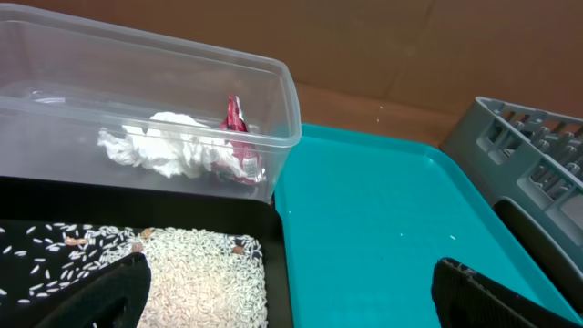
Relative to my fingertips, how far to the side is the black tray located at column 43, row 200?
In the left-right direction, the black tray located at column 43, row 200 is displaced from the claw by 199 millimeters to the left.
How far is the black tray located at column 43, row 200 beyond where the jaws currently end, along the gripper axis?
Looking down the gripper's axis, the fingertips are behind the black tray located at column 43, row 200 by 126 millimeters.
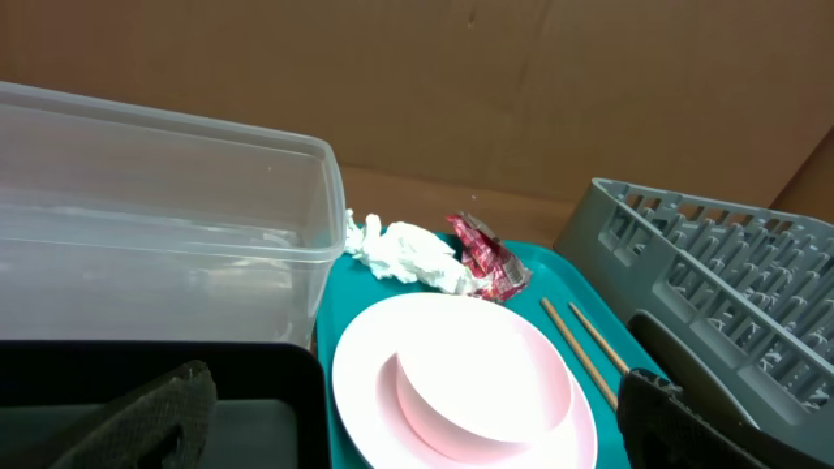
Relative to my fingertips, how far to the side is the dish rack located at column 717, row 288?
In the left-right direction, the dish rack located at column 717, row 288 is displaced from the claw by 264 millimeters to the right.
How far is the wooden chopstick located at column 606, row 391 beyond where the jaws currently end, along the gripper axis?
Looking down the gripper's axis, the fingertips are behind the wooden chopstick located at column 606, row 391 by 185 millimeters.
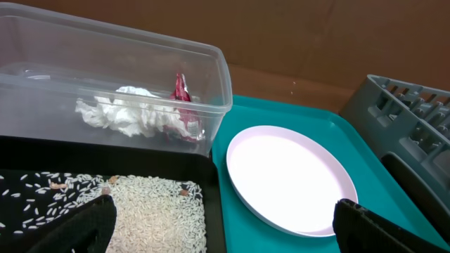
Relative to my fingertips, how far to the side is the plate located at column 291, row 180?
In the left-right direction, the plate located at column 291, row 180 is displaced from the claw by 92 millimeters to the right.
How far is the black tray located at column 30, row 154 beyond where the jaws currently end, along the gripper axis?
Looking down the gripper's axis, the fingertips are behind the black tray located at column 30, row 154 by 126 millimeters.
